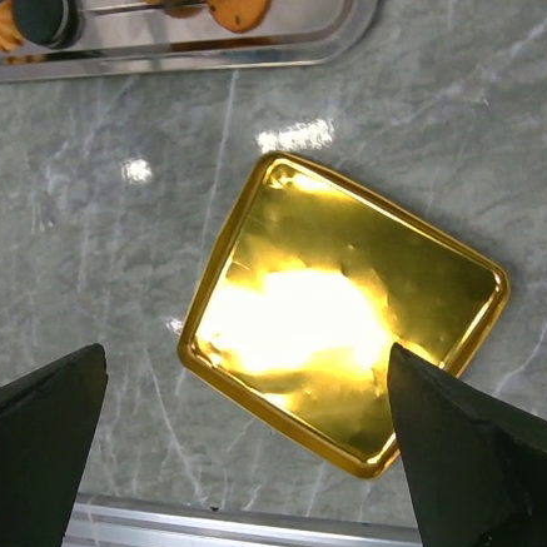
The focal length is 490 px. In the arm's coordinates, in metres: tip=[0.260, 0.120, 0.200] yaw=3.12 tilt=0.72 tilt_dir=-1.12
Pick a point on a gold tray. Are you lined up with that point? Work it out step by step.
Gold tray: pixel (324, 274)
Going straight down, the gripper lands at: (363, 260)
Error right in the picture: about -0.026 m
Error up in the picture: about -0.011 m
Picture right, in the arm's axes = (cos(yaw), sin(yaw)) = (cos(3.12), sin(3.12)) = (-1.000, 0.022)
Picture up, in the arm's axes = (-sin(yaw), cos(yaw)) = (-0.022, -1.000)
Move = error right * picture right + error up * picture up = -0.026 * (-1.000, 0.022) + (-0.011) * (-0.022, -1.000) = (0.026, 0.010) m
Target = tip + move = (0.260, 0.120) + (0.026, 0.010) = (0.286, 0.130) m
Length of the move = sqrt(0.026^2 + 0.010^2) = 0.028 m
Lined up (within 0.02 m)? 0.028 >= 0.02, so no
